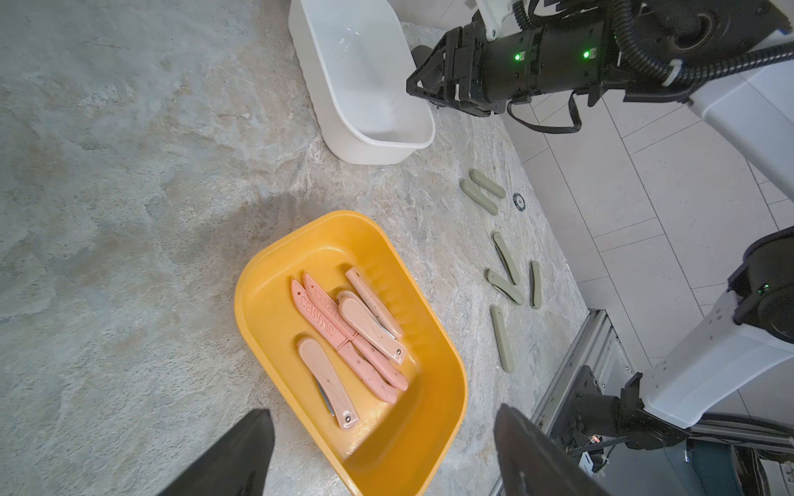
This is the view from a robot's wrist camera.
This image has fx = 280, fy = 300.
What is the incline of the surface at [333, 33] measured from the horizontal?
Approx. 1°.

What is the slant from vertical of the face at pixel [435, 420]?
Approx. 12°.

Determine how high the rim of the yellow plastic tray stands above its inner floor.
Approx. 6.1 centimeters.

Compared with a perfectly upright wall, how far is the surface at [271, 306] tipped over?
Approx. 87°.

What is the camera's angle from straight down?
Approx. 40°.

